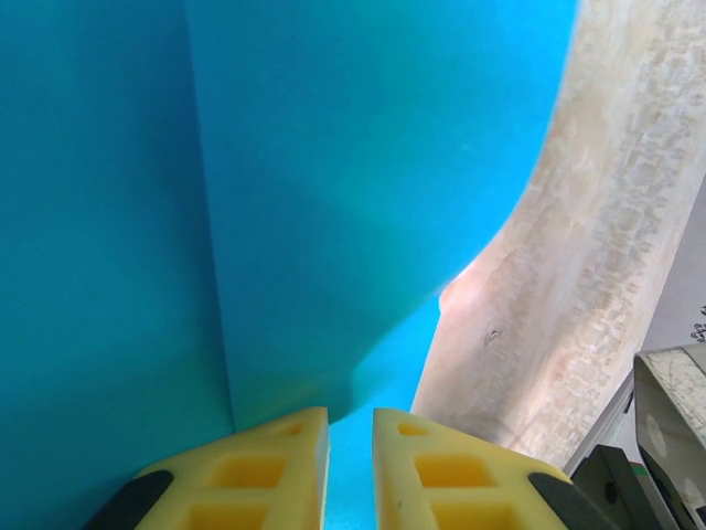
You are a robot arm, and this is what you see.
| the spot at pixel (404, 481) to the spot at pixel (406, 456) straight line (centimetres) | 0.7 |
| the spot at pixel (509, 250) depth value (centimetres) | 13.7 |
| distant one of the spot at pixel (406, 456), the spot at pixel (85, 103) | spot at pixel (406, 456) |
| viewer distance to the spot at pixel (370, 265) (centimetres) | 8.7 |
| camera depth of the spot at pixel (405, 161) (centimetres) | 8.6 |
